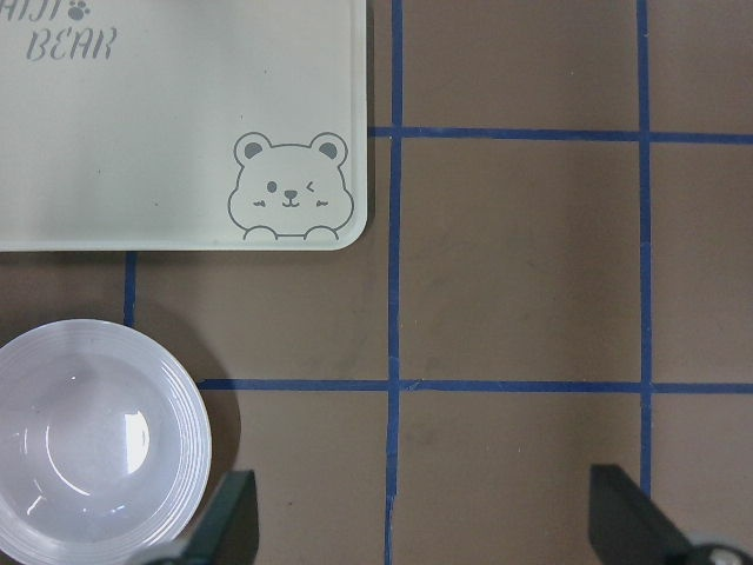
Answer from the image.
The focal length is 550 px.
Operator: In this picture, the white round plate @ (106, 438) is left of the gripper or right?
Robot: Left.
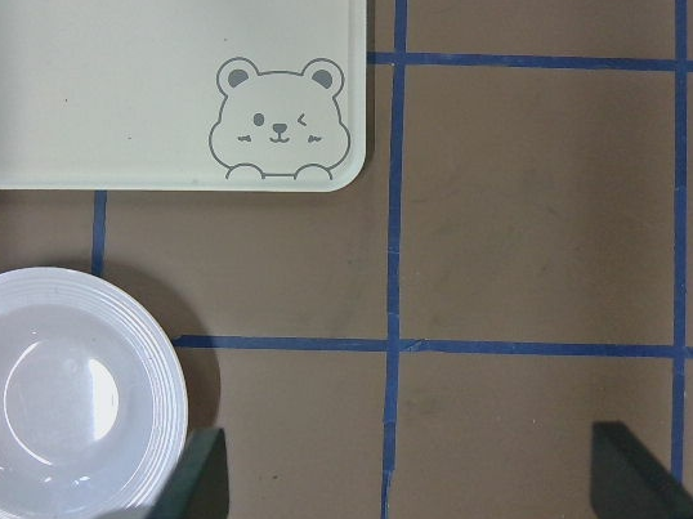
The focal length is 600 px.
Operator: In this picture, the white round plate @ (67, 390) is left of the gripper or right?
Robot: Left.
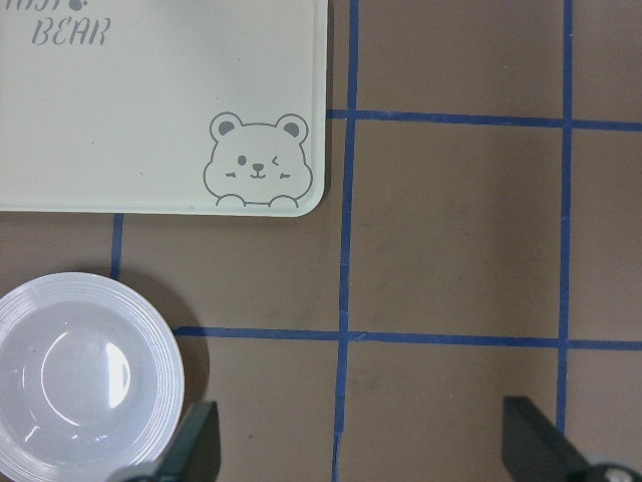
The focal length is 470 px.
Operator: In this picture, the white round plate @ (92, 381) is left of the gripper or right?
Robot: Left.
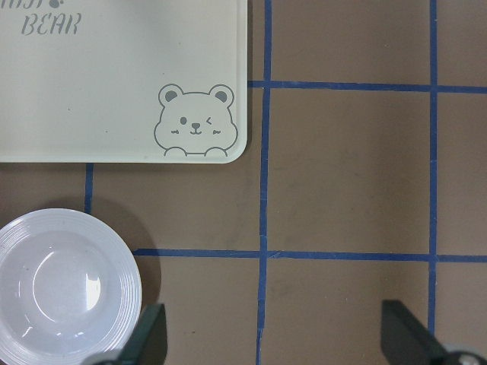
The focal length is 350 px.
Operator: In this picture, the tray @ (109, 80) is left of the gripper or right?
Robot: Left.
